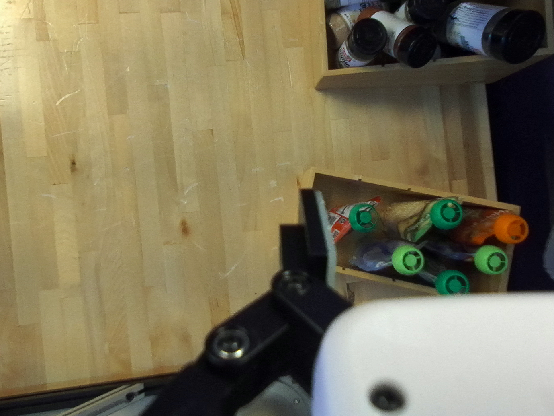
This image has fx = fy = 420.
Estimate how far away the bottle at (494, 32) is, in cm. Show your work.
Real span ≈ 12.9 cm
Opposite edges: (435, 25), (543, 39)
Span in the image = √((543 - 435)² + (39 - 25)²) = 109 px
Distance from the camera = focal length · real span / span in the image = 420 · 12.9 / 109 = 49.7 cm
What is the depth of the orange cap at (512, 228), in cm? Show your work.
Real span ≈ 3.6 cm
Opposite edges: (493, 228), (528, 228)
Span in the image = 528 - 493 = 35 px
Distance from the camera = focal length · real span / span in the image = 420 · 3.6 / 35 = 43.2 cm
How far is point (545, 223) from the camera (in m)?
0.73
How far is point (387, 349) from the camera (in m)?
0.08
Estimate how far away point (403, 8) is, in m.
0.53
